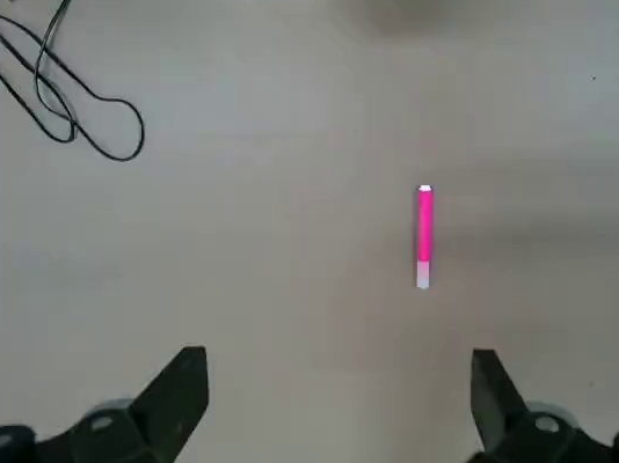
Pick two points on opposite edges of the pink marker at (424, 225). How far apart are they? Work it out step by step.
Real size ~ 13.4 cm
Edge pixels: (423, 288), (425, 185)
Apparent size = sqrt((425 - 423)**2 + (288 - 185)**2) = 103 px
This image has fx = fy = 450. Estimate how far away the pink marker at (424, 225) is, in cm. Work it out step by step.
Depth = focal length * real size / apparent size = 450 * 13.4 / 103 = 58.5 cm
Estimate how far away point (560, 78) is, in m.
0.54
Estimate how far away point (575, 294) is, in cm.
58.7
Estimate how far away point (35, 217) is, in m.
0.58
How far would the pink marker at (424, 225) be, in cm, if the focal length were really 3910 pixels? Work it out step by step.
Depth = focal length * real size / apparent size = 3910 * 13.4 / 103 = 508.7 cm
